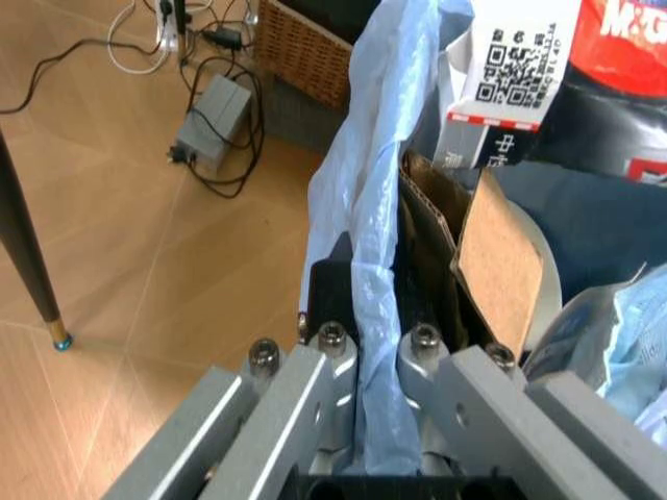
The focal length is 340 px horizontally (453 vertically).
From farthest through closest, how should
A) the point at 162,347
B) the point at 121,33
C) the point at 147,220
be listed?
the point at 121,33, the point at 147,220, the point at 162,347

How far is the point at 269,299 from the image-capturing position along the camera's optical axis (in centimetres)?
90.6

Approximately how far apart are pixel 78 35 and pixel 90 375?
86.9 centimetres

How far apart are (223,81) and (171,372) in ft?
2.316

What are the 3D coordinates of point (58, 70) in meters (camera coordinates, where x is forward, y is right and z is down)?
(1.024, -0.833, -0.417)

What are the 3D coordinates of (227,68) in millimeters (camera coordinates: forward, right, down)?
(1182, -362, -485)

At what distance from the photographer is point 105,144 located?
0.966 metres

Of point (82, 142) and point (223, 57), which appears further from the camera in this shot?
point (223, 57)

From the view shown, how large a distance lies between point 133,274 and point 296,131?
58.0 cm

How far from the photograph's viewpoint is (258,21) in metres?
0.938

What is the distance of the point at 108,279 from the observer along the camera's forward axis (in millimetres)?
823

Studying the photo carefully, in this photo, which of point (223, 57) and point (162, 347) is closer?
point (162, 347)

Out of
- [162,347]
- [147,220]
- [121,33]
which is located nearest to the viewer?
[162,347]

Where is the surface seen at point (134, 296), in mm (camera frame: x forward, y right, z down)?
(823, -481, 82)

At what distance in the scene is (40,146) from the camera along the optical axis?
91.5 cm

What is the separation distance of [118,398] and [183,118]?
0.653 m

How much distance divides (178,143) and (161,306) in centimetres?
37.9

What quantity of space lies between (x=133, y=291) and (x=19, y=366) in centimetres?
23.9

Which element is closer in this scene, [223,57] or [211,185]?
[211,185]

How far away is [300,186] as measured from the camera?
1075 millimetres

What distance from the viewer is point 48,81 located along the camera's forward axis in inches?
39.34

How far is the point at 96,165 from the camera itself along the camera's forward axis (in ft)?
3.062

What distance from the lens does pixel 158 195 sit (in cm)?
94.4
